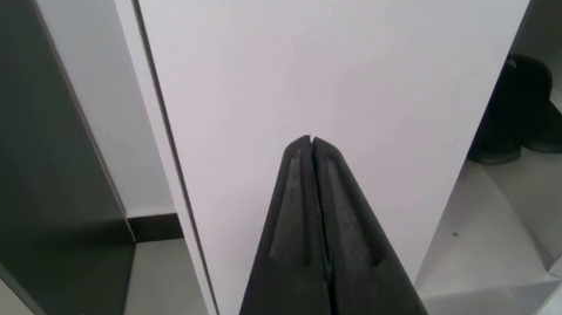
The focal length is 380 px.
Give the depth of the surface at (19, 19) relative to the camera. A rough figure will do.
18in
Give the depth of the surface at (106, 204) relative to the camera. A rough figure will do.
26in
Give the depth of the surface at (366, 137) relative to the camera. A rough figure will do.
13in
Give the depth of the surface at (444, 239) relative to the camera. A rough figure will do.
24in
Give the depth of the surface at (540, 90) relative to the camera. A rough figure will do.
20in
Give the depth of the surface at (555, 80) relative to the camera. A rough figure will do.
21in
